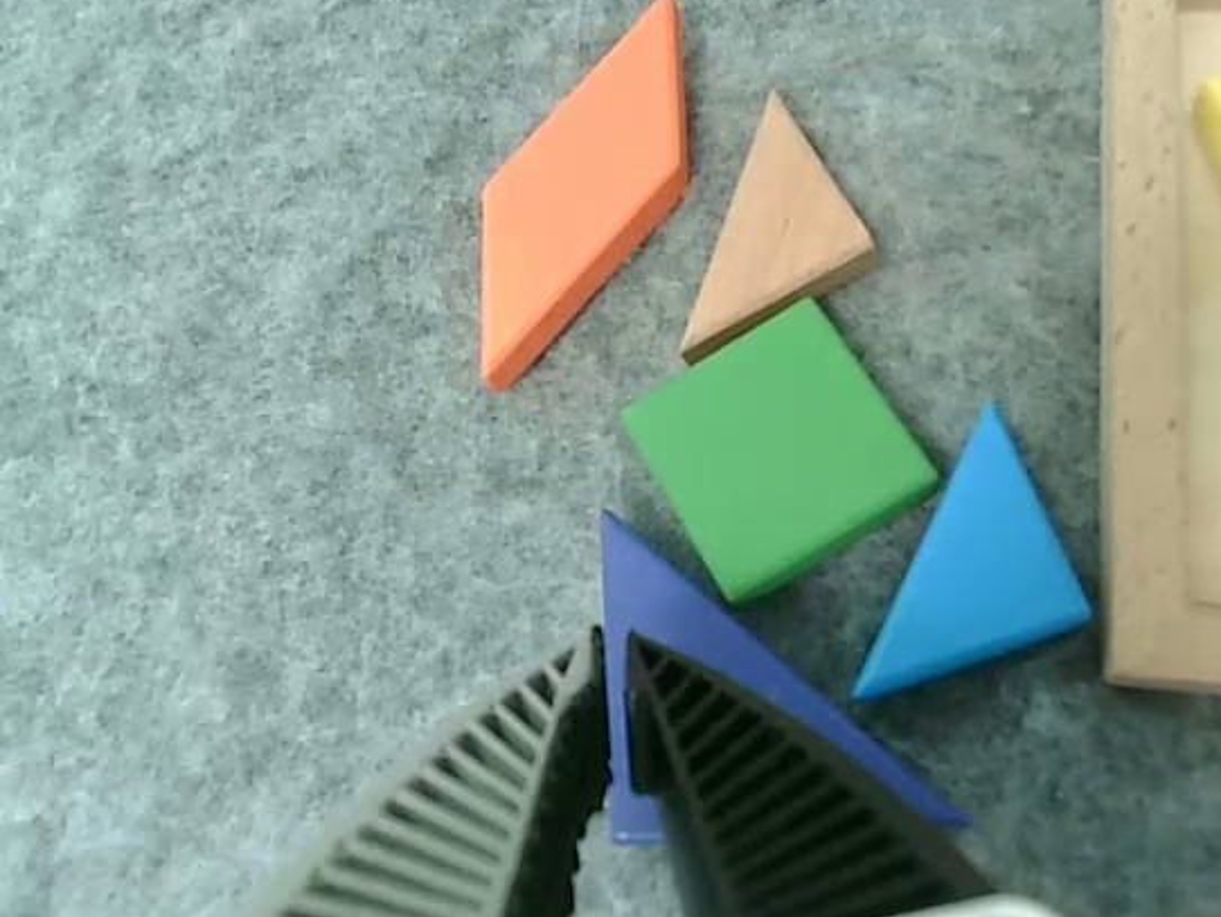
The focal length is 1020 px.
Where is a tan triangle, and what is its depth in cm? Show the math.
Pixel: (778, 228)
Edge pixels: (724, 224), (864, 274)
Span in pixels = √((864 - 724)² + (274 - 224)²) = 149 px
Real span ≈ 2.4 cm
Distance = focal length × real span / span in pixels = 1020 × 2.4 / 149 = 16.4 cm
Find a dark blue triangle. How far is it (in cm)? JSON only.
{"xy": [679, 627], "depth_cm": 14.4}
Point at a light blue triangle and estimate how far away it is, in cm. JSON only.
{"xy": [974, 568], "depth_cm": 13.7}
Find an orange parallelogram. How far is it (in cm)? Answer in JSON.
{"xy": [582, 185], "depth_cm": 17.2}
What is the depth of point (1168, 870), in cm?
13.9
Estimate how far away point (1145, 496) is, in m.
0.141
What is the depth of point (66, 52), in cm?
20.1
